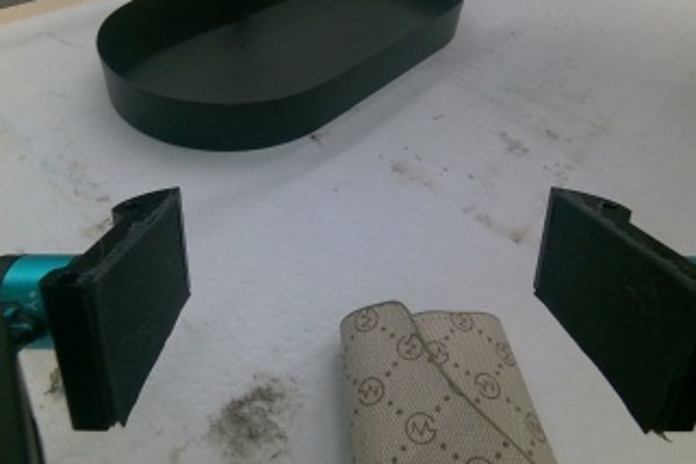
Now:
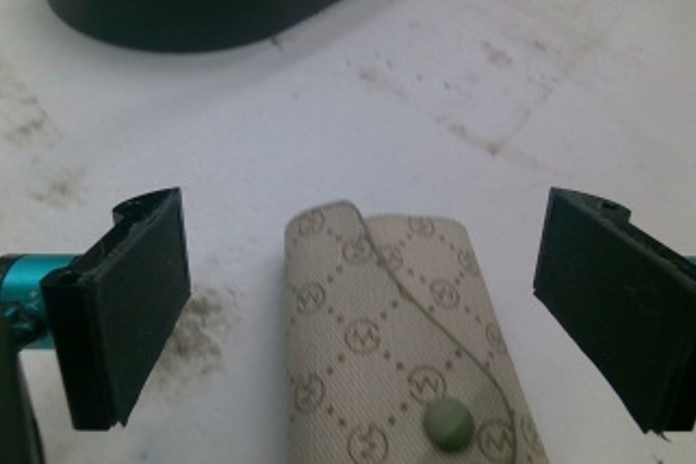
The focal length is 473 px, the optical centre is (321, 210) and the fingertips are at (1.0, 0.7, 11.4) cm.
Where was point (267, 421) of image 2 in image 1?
out of view
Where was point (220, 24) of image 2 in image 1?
[267, 126]
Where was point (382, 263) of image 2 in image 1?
[431, 358]
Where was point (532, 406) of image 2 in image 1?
out of view
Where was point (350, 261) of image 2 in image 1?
[404, 357]
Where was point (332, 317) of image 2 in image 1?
[392, 410]
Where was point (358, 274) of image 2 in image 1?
[412, 369]
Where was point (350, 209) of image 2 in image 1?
[400, 307]
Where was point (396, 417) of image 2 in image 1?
out of view
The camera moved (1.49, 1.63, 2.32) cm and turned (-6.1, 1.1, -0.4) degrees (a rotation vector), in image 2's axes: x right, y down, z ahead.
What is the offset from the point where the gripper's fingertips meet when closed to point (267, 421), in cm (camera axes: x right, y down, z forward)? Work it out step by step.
Same point in image 1: out of view, so can't triangulate
Depth: about 12.8 cm
Right of the camera = (x - centre x) * depth / focal length = (267 - 321) * 12.8 / 473 = -1.5 cm
Down from the camera = (y - centre y) * depth / focal length = (421 - 210) * 12.8 / 473 = 5.7 cm
From the fingertips = (right, down, depth) - fingertips = (-1.5, 5.7, 12.8) - (1.0, 0.7, 11.4) = (-2.5, 5.0, 1.4) cm
Between the fingers? no
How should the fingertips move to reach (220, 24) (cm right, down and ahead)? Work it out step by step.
Same point in image 1: (267, 126)
Lens distortion: small
Corrected for the turn = (267, 126) rotated by (6.1, -1.1, 0.4) degrees = (257, 72)
Shift in y = 72 - 24 = 48 px
Pixels from centre = 72 - 210 = -138 px
Depth = (focal length * move down - pixels from centre * move ahead) / shift = (473 * 1.63 - (-138) * 2.32) / 48 = (770.99 - (-320.16)) / 48 = 1091.15 / 48 = 22.7 cm
Right of the camera = (x - centre x) * depth / focal length = (220 - 321) * 22.7 / 473 = -4.8 cm
Down from the camera = (y - centre y) * depth / focal length = (24 - 210) * 22.7 / 473 = -8.9 cm
From the fingertips = (right, down, depth) - fingertips = (-4.8, -8.9, 22.7) - (1.0, 0.7, 11.4) = (-5.8, -9.6, 11.3) cm
Between the fingers? no
